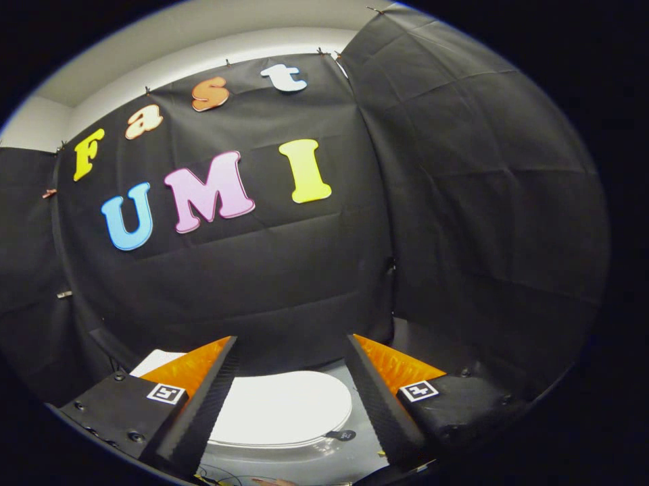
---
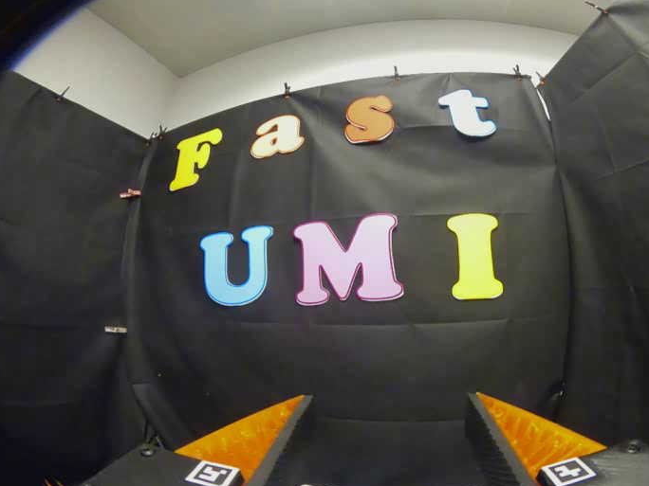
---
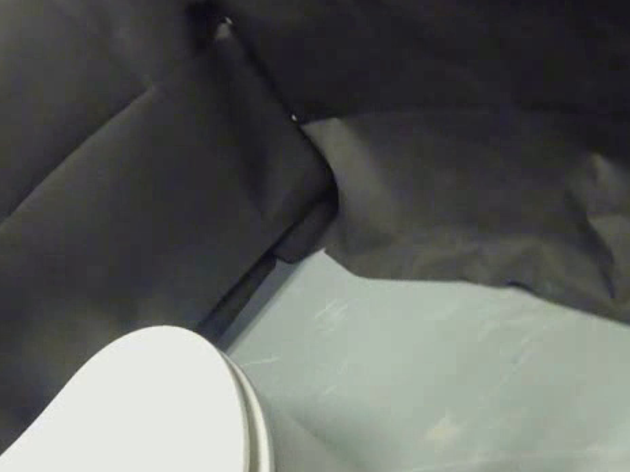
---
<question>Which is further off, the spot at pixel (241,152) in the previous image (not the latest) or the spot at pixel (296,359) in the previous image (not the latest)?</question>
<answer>The farther one is the spot at pixel (241,152) in the previous image (not the latest).</answer>
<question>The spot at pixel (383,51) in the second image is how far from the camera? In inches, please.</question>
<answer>The depth is 54.5 in.</answer>
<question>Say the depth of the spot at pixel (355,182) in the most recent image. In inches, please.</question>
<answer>35.4 in from the camera.</answer>
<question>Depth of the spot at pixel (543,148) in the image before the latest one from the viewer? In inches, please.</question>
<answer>36.2 in, roughly.</answer>
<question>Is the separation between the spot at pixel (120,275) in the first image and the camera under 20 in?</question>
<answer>No</answer>
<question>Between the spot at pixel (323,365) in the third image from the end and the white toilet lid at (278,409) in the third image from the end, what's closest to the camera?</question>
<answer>Looks like the white toilet lid at (278,409) in the third image from the end.</answer>
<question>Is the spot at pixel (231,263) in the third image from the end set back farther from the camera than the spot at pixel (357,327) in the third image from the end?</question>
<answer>No</answer>
